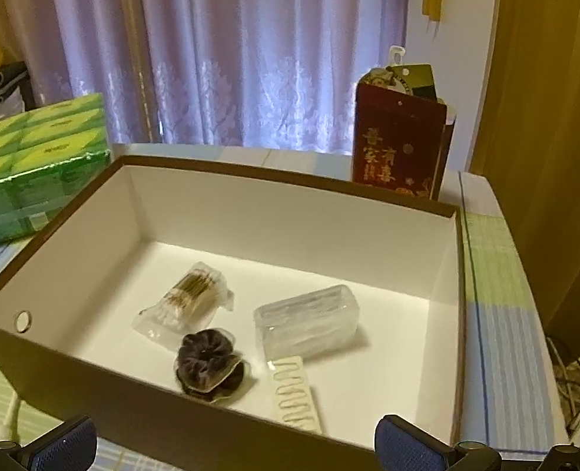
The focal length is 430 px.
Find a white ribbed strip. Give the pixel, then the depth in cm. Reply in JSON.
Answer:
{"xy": [295, 397], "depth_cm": 29.8}

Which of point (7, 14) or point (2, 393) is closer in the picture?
point (2, 393)

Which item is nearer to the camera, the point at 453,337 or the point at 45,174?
the point at 453,337

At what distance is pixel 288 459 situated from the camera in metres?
0.222

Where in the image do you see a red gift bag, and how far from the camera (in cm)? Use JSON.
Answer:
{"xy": [400, 141], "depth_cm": 47.7}

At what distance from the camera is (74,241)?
376mm

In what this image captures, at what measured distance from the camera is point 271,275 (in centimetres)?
46.0

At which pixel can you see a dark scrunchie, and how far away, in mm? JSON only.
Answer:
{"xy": [209, 367], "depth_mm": 322}

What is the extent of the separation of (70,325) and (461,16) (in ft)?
2.520

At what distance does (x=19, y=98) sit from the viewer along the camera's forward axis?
1.361 m

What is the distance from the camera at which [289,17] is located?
1.319m

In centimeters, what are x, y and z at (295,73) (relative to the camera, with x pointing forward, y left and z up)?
(144.0, -3.2, 55.5)

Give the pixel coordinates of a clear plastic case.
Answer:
[307, 320]

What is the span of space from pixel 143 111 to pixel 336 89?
68.3 cm

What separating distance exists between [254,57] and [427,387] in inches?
53.37

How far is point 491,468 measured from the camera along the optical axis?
0.076m

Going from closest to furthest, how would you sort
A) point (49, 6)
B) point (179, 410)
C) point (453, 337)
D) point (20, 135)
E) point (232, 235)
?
point (179, 410) < point (453, 337) < point (232, 235) < point (20, 135) < point (49, 6)

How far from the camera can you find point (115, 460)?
0.290 m

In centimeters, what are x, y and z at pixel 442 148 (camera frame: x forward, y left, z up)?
(47.2, -17.2, 10.2)

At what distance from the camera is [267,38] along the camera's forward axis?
138.5cm

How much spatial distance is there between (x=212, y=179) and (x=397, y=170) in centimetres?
21.3
